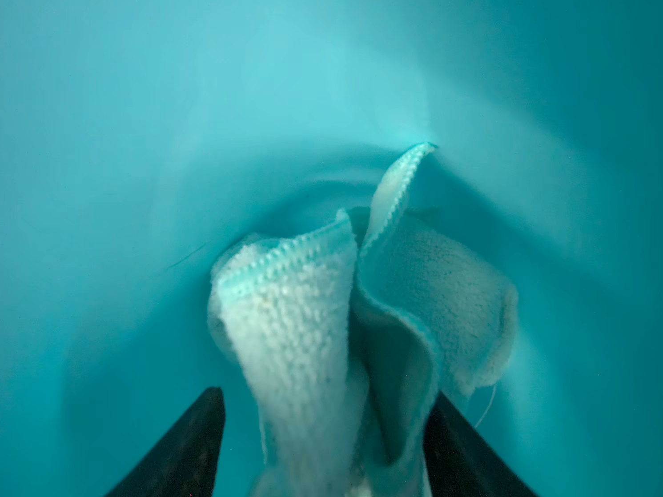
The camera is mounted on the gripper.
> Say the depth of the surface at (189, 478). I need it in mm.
73
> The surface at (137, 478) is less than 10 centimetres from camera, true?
yes
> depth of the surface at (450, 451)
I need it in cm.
7.4
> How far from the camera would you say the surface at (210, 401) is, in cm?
8.5
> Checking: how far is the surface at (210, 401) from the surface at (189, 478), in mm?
16
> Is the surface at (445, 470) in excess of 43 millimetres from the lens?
yes
